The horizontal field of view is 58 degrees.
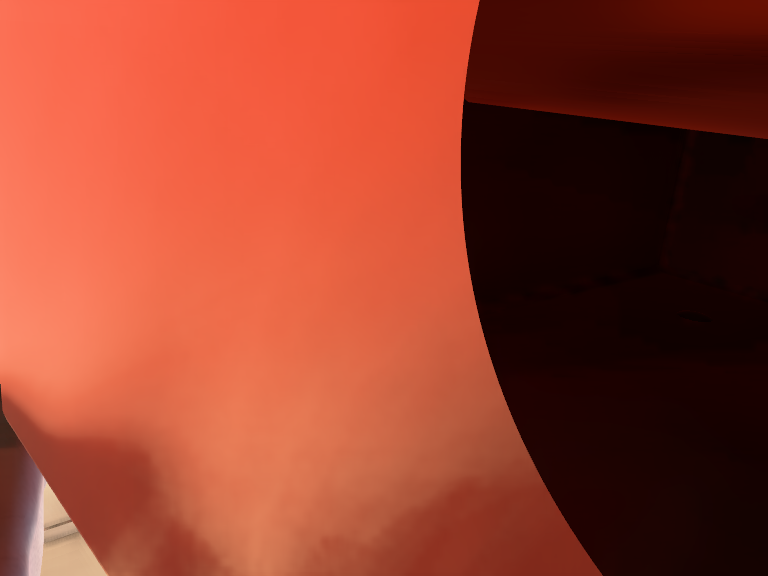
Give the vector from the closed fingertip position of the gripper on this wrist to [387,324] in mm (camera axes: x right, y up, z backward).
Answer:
(0, 3, 113)

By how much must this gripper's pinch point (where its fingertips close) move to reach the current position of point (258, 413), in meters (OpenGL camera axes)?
(-0.006, -0.001, 0.105)

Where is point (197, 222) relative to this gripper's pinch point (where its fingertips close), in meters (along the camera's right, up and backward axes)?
(-0.009, 0.007, 0.103)

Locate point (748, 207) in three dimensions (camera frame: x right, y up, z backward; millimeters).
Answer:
(77, 17, -147)

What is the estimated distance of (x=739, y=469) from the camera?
7.7 centimetres

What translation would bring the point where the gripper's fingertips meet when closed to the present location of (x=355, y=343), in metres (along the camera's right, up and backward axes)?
(-0.001, 0.002, 0.111)

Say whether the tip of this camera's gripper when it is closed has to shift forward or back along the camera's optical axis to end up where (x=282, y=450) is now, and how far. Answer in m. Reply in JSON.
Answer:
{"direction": "back", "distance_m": 0.107}

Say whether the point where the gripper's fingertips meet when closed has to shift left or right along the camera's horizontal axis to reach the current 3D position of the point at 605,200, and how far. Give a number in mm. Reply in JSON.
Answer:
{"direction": "right", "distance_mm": 44}

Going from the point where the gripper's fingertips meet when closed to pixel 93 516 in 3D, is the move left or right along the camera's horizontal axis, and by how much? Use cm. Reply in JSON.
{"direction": "left", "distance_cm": 2.2}

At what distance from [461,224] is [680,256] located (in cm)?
15.4

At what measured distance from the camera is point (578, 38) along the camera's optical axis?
0.079 metres

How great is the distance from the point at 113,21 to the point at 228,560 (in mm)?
29

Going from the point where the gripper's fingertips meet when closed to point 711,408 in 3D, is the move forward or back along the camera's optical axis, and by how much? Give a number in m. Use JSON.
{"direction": "back", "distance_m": 0.044}

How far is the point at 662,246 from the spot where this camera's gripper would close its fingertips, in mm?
70

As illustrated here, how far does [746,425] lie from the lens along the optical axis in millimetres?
88

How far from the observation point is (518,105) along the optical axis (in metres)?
0.098

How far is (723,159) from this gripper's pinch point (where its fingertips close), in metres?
0.081

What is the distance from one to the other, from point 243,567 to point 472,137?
0.086 metres

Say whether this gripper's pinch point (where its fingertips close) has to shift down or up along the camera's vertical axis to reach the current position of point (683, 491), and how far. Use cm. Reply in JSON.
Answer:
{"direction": "down", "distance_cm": 1.7}

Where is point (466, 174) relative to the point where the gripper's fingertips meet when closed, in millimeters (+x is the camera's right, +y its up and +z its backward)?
(13, 22, 26)
